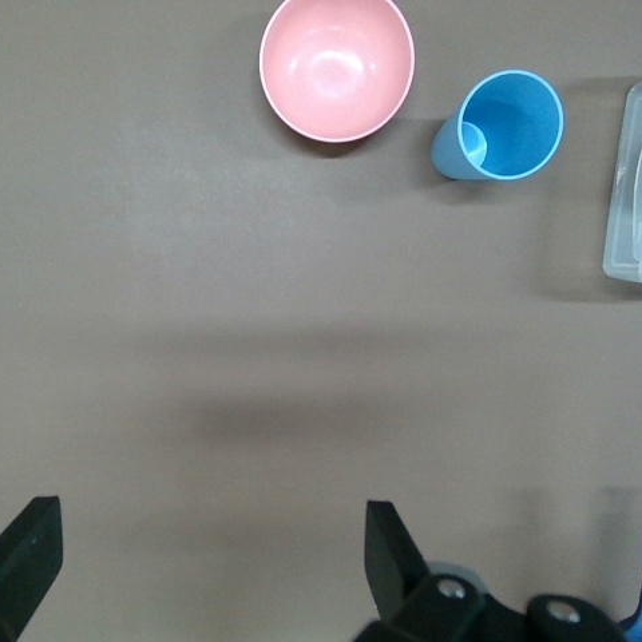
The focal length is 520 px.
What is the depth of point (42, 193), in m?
0.52
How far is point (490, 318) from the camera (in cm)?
53.4
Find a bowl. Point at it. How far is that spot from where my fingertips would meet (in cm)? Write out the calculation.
Where the fingertips would meet: pixel (218, 511), depth ≈ 16.4 cm
Bowl: pixel (336, 56), depth ≈ 48.1 cm
Ahead = object depth − fingertip depth = 48.1 − 16.4 = 31.7 cm
Right of the fingertips ≈ 8.9 cm
Down from the fingertips ≈ -30.9 cm
Distance = √(ahead² + right² + down²) = √(31.7² + 8.9² + (-30.9)²) = 45.2 cm
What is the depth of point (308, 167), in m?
0.51
